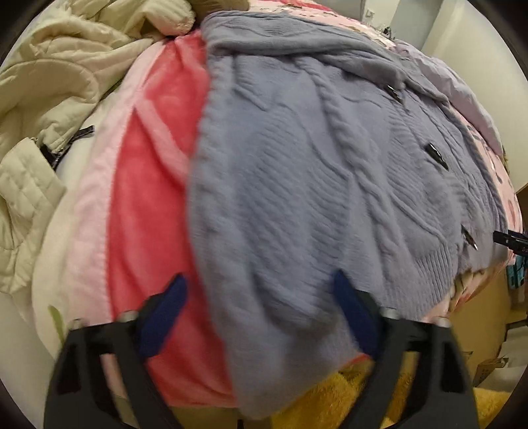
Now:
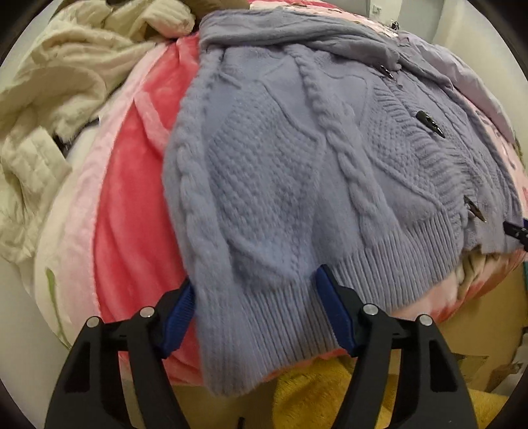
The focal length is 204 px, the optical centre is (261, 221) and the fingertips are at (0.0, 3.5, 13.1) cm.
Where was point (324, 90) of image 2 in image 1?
[349, 121]
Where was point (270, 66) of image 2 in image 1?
[287, 83]
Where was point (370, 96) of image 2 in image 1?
[386, 126]
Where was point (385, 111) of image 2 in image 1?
[399, 143]
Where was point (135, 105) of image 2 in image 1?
[138, 115]
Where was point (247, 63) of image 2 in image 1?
[263, 77]
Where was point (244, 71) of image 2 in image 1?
[262, 87]
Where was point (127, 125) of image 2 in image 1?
[130, 140]
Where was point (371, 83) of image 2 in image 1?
[386, 110]
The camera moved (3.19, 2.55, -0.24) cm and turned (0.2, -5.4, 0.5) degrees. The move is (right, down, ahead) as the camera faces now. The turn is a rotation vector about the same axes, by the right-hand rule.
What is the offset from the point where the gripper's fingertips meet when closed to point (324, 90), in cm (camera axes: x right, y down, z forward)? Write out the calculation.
Match in image 1: (349, 121)
Lens distortion: significant, but it mostly cancels in the depth
With the camera's turn undone = (349, 121) rotated by (-0.2, 5.4, -0.5) degrees = (372, 116)
Shift in x = 372 - 324 = 48 px
Pixels from centre = 372 - 261 = 111 px
Depth = (focal length * move right - pixels from centre * move ahead) / shift = (204 * 3.19 - 111 * (-0.24)) / 48 = (650.76 - (-26.64)) / 48 = 677.4 / 48 = 14.1 cm
Right of the camera: about 5.4 cm
Down from the camera: about -11.2 cm
Offset = (right, down, depth) - fingertips = (5.4, -11.2, 14.1) - (0.0, 3.5, 13.1) = (5.4, -14.7, 1.0) cm
Would the fingertips close on that exact spot? no
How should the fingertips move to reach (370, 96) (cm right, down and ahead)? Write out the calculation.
Match in image 1: (386, 126)
Lens distortion: too large to triangulate
Depth: about 14.6 cm
Right of the camera: about 10.4 cm
Down from the camera: about -12.0 cm
Offset = (right, down, depth) - fingertips = (10.4, -12.0, 14.6) - (0.0, 3.5, 13.1) = (10.4, -15.5, 1.5) cm
Would the fingertips close on that exact spot? no
